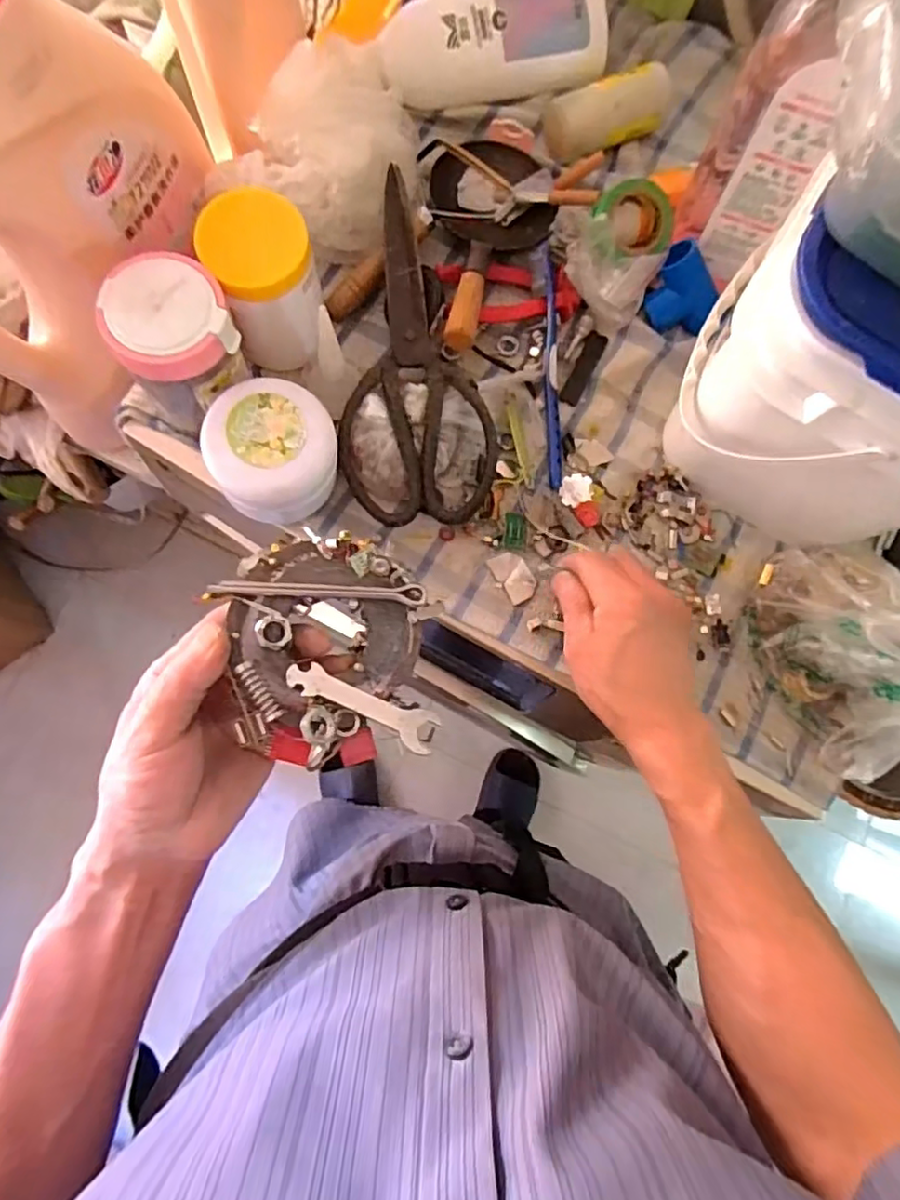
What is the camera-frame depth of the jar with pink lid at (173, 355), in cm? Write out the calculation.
Edge pixels: (119, 264), (225, 390)
True size across the view ~ 10.9 cm
Apparent size = sqrt((225 - 119)**2 + (390 - 264)**2) = 165 px
Focal length ~ 620 px
Depth = focal length * true size / apparent size = 620 * 10.9 / 165 = 41.0 cm
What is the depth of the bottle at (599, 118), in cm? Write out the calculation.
Edge pixels: (543, 135), (671, 91)
True size across the view ~ 10.9 cm
Apparent size = sqrt((671 - 543)**2 + (135 - 91)**2) = 135 px
Depth = focal length * true size / apparent size = 620 * 10.9 / 135 = 50.1 cm
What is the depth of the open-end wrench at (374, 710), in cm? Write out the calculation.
Edge pixels: (291, 666), (431, 739)
True size across the view ~ 8.1 cm
Apparent size = sqrt((431 - 291)**2 + (739 - 666)**2) = 158 px
Depth = focal length * true size / apparent size = 620 * 8.1 / 158 = 31.8 cm
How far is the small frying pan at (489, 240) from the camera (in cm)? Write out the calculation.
Edge pixels: (435, 139), (462, 352)
True size across the view ~ 16.3 cm
Apparent size = sqrt((462 - 435)**2 + (352 - 139)**2) = 215 px
Depth = focal length * true size / apparent size = 620 * 16.3 / 215 = 47.0 cm
